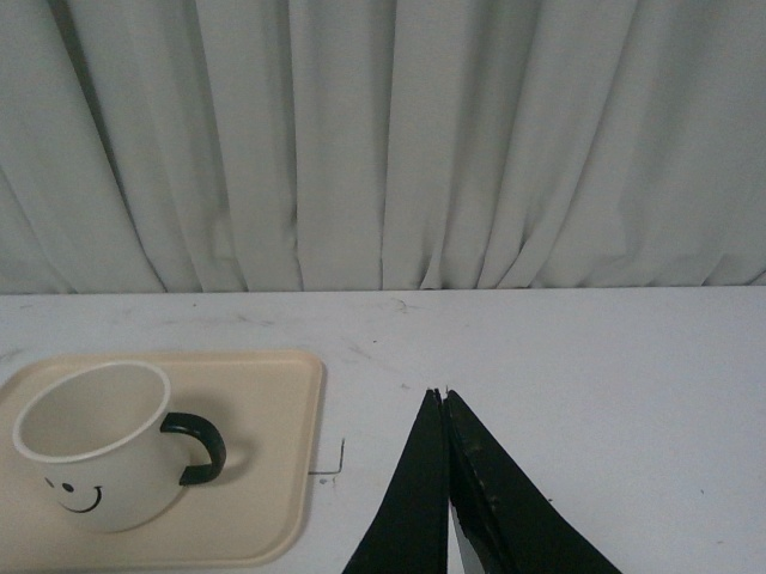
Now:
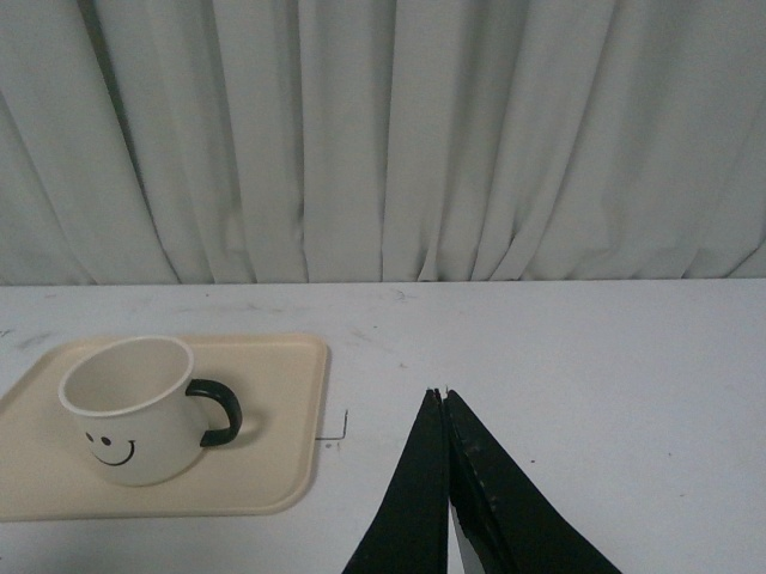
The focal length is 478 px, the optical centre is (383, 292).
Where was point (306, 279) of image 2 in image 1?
[301, 287]
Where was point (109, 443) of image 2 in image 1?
[72, 489]
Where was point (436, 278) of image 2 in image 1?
[440, 286]
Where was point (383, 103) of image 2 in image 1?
[383, 98]
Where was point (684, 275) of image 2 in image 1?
[704, 283]
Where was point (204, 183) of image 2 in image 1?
[187, 186]
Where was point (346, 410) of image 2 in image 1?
[343, 439]
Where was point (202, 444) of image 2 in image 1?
[182, 482]
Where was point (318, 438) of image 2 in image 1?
[312, 472]
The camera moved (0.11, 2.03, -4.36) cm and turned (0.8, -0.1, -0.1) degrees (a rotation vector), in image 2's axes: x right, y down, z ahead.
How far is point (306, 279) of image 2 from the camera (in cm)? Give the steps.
In image 1: (301, 287)
Lens distortion: small
Without the rotation = (301, 287) rotated by (-0.8, 0.1, 0.1) degrees = (302, 294)
Parallax in y = 294 - 279 = 15 px
Pixels from centre = 294 - 292 = 2 px
Depth = (focal length * move down - pixels from centre * move ahead) / parallax = (478 * 2.03 - 2 * (-4.36)) / 15 = (970.34 - (-8.72)) / 15 = 979.06 / 15 = 65.3 cm
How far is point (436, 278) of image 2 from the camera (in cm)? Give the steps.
In image 1: (440, 286)
Lens distortion: small
Without the rotation = (440, 286) rotated by (-0.8, 0.1, 0.1) degrees = (441, 293)
Parallax in y = 293 - 278 = 15 px
Pixels from centre = 293 - 292 = 1 px
Depth = (focal length * move down - pixels from centre * move ahead) / parallax = (478 * 2.03 - 1 * (-4.36)) / 15 = (970.34 - (-4.36)) / 15 = 974.7 / 15 = 65.0 cm
